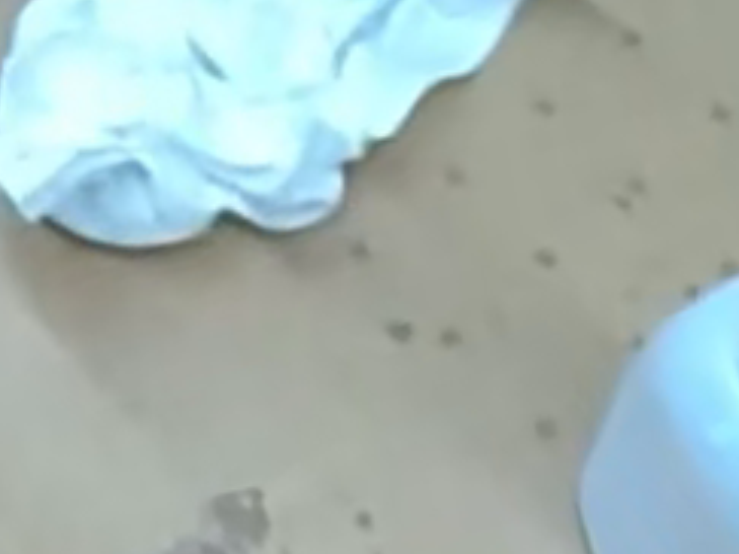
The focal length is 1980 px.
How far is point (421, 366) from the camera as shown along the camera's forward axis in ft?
0.953

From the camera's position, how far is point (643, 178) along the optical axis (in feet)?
1.003

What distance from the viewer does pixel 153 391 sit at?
0.287 metres

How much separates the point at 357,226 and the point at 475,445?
40mm

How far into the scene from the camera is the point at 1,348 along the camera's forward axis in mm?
288

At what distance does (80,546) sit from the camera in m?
0.273

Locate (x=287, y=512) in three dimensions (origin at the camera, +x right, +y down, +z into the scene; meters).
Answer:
(-0.011, 0.033, 0.277)

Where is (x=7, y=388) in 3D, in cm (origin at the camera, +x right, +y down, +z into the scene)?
(-5.2, 1.6, 28.6)

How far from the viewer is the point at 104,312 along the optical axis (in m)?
0.294

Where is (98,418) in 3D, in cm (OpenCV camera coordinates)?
(-3.9, 2.0, 28.4)

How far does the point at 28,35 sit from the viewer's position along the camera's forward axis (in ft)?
0.958

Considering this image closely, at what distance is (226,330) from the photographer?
0.958ft

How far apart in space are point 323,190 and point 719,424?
97 mm

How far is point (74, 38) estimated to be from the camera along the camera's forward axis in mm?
296

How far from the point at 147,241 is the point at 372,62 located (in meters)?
0.048

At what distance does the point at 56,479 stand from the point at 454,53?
9.4 cm

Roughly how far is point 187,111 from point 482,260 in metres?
0.051
